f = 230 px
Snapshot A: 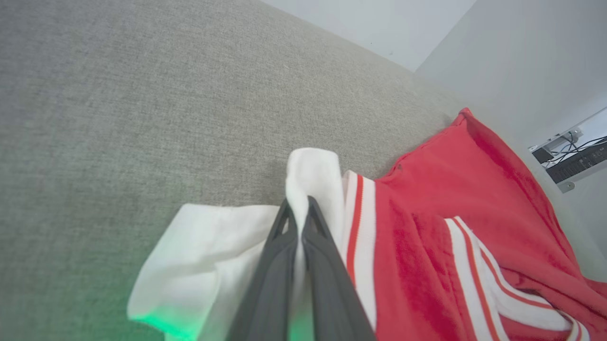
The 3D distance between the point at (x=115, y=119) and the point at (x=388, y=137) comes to 18.0 cm.
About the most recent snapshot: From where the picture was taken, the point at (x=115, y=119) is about 10.6 cm away.
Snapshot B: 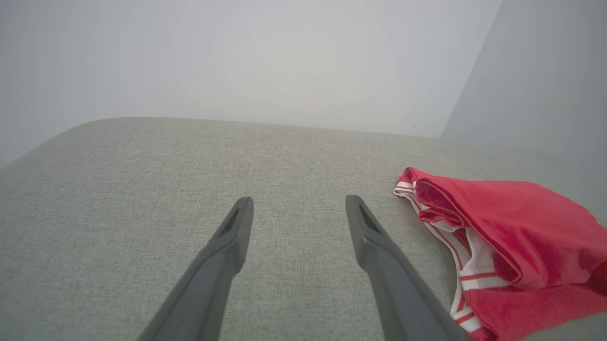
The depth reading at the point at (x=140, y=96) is 59.5 cm.
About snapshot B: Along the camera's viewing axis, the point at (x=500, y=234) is 18.7 cm out.
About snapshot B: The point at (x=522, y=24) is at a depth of 54.6 cm.
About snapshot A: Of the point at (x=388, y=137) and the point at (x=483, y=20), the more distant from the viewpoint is the point at (x=483, y=20).
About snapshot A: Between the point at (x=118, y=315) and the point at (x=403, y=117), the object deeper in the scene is the point at (x=403, y=117).
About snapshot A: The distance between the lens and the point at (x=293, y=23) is 25.0 cm.
